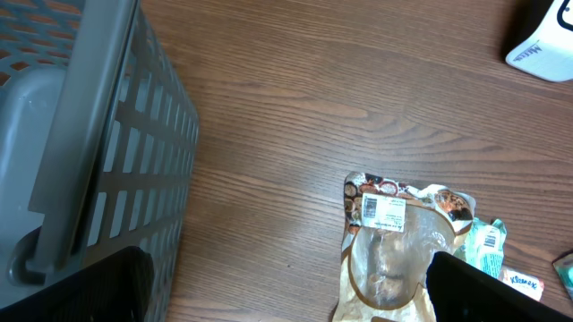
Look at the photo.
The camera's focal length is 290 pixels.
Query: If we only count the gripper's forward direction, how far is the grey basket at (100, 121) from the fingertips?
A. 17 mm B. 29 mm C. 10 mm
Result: B.
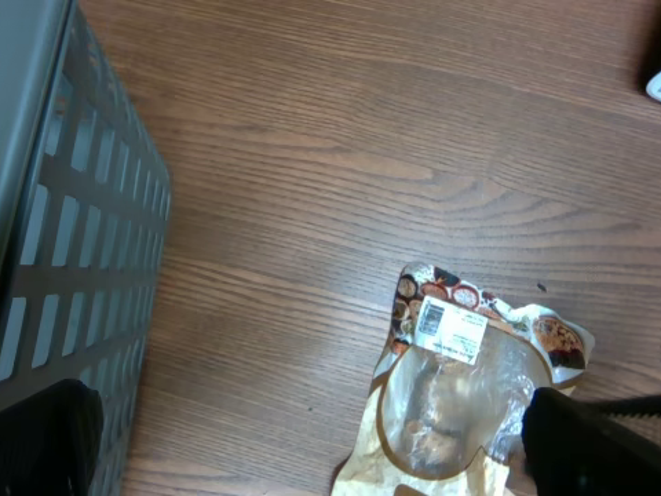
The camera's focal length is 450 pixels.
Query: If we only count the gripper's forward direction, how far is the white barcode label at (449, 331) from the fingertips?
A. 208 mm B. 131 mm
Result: A.
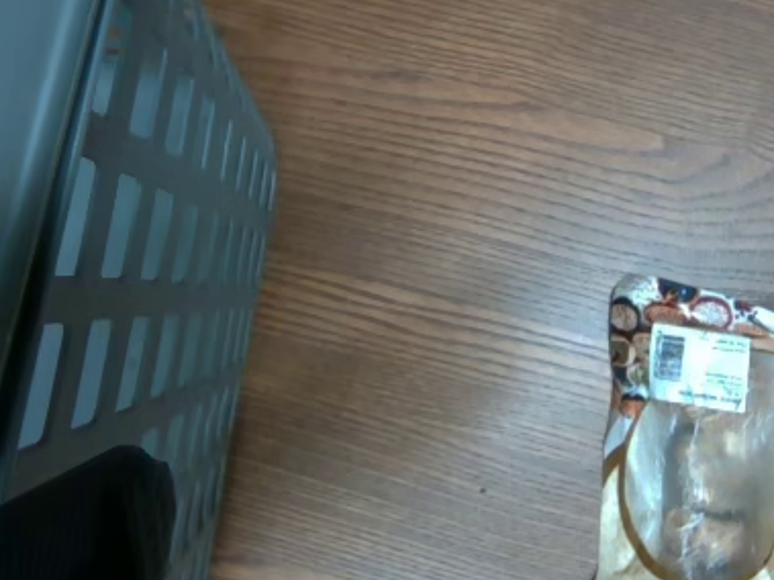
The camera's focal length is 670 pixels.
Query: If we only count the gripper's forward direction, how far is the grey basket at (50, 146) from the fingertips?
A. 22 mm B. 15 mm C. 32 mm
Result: C.
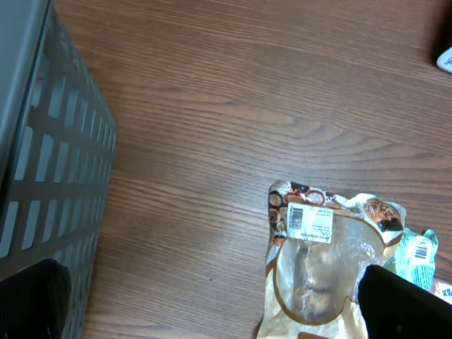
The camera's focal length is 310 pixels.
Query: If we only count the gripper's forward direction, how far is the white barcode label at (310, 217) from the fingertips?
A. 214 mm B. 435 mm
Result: A.
